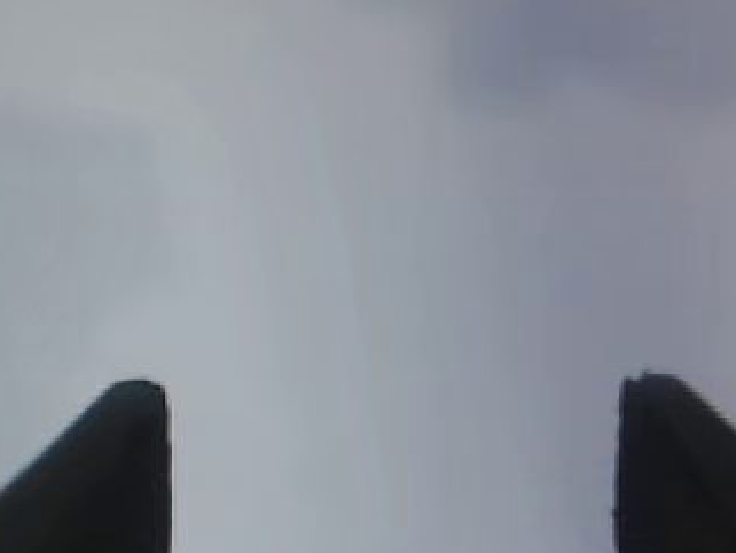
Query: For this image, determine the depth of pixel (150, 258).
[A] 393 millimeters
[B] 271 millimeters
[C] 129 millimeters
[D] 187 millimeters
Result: B
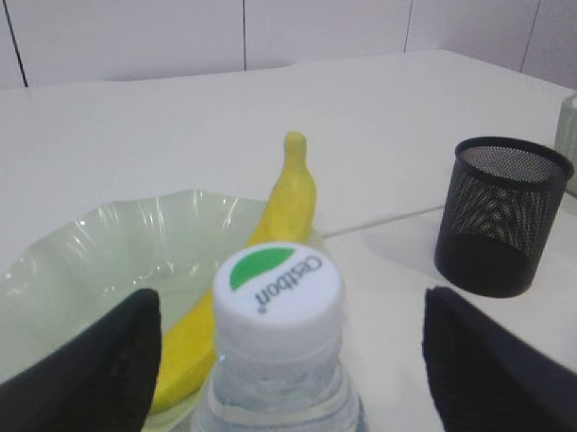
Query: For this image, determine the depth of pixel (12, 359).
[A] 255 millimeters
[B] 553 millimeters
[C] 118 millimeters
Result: A
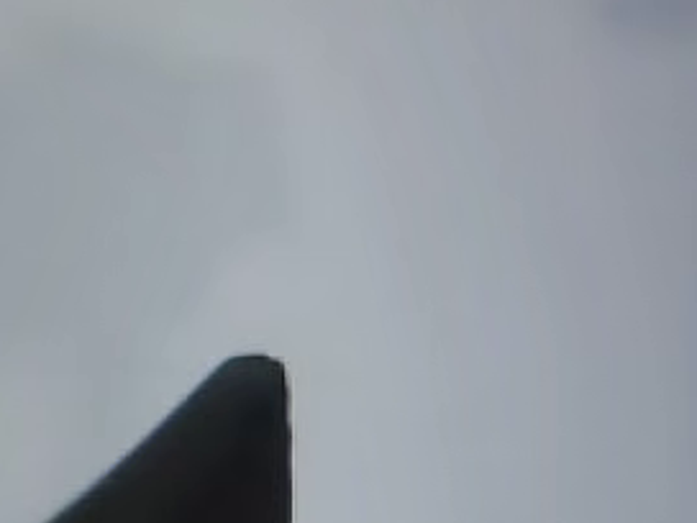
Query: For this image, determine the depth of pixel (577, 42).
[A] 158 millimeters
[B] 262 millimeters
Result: B
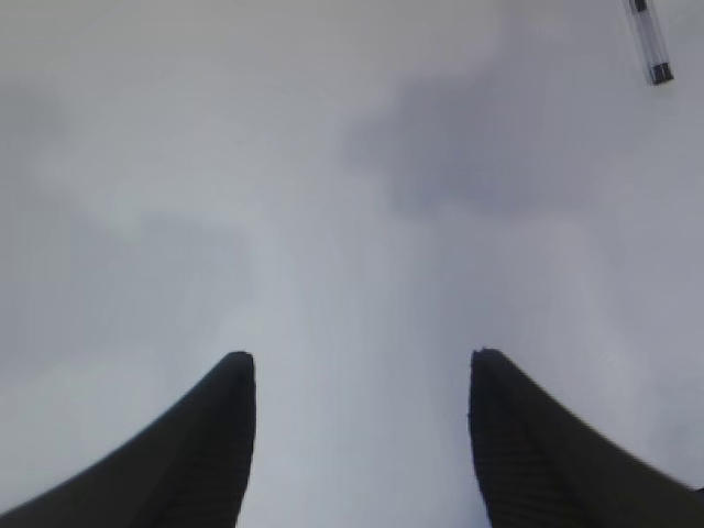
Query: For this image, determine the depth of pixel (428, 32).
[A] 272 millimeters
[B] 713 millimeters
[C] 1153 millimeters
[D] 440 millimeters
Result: A
